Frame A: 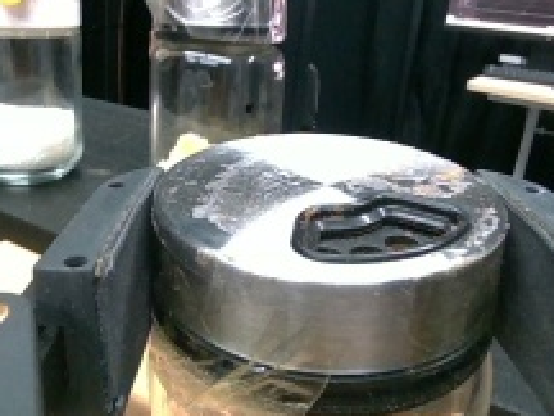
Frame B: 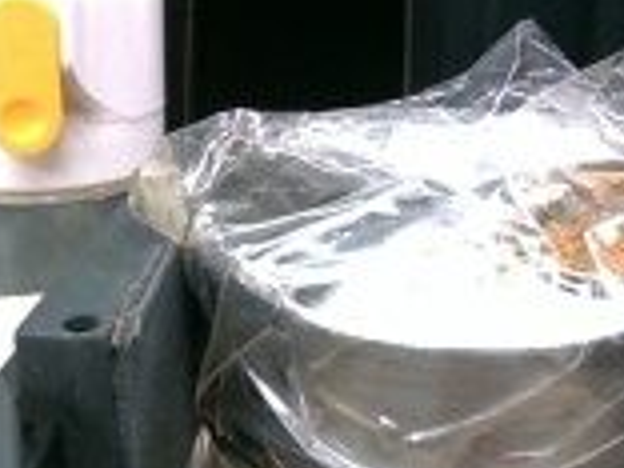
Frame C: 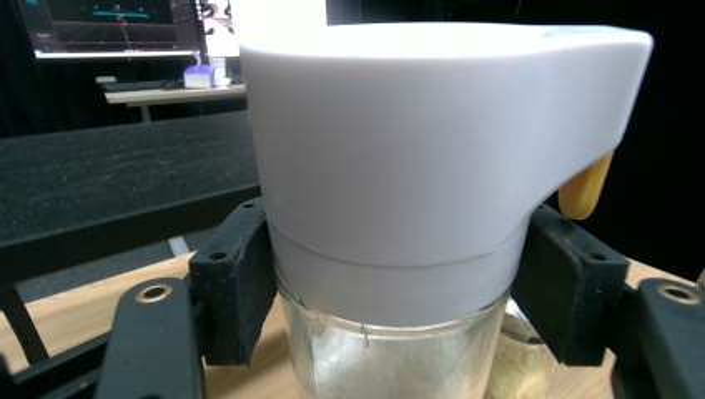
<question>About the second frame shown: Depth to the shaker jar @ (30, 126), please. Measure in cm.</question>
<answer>18.6 cm</answer>
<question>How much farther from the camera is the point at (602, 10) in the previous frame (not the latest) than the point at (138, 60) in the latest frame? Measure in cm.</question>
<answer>44.2 cm</answer>
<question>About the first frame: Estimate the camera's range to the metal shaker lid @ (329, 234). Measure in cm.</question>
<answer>7.7 cm</answer>
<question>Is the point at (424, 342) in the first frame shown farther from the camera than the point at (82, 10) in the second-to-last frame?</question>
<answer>no</answer>
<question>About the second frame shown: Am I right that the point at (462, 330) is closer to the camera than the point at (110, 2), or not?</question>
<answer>yes</answer>
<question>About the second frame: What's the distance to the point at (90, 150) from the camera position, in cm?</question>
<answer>20.2 cm</answer>
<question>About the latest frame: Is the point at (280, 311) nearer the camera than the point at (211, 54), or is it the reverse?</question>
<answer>the point at (280, 311)</answer>
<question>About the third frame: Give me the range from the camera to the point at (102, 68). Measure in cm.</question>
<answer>153.7 cm</answer>
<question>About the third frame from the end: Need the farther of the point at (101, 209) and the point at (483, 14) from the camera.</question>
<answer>the point at (483, 14)</answer>
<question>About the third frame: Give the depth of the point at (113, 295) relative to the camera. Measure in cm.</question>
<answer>43.1 cm</answer>
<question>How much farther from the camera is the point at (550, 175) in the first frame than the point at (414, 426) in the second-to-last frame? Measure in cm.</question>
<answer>170.0 cm</answer>
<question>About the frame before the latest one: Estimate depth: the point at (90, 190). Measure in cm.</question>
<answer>20.7 cm</answer>
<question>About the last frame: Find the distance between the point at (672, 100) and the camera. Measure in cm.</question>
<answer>91.6 cm</answer>
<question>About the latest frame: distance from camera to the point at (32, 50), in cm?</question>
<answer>130.6 cm</answer>
